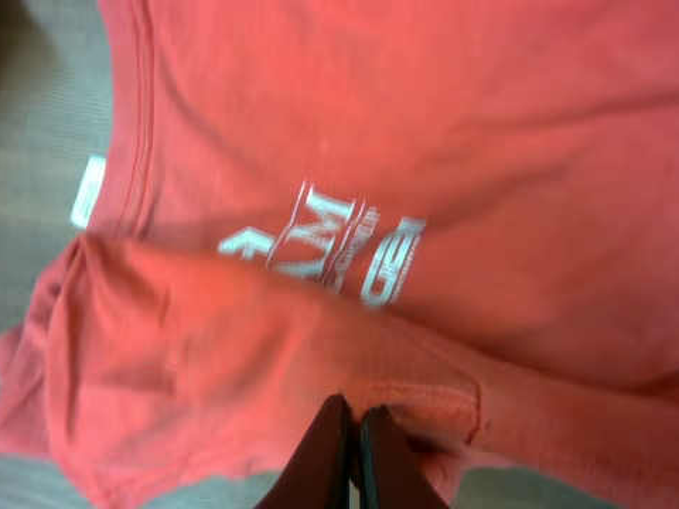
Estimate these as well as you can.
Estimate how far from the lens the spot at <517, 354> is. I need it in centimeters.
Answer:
21.1 cm
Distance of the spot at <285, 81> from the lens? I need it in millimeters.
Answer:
222 mm
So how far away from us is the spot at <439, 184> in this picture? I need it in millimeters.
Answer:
216 mm
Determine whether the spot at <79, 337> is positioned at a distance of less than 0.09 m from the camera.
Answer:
no
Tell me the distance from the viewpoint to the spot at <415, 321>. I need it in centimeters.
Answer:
21.4 cm
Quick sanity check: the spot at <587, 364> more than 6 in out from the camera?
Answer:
yes
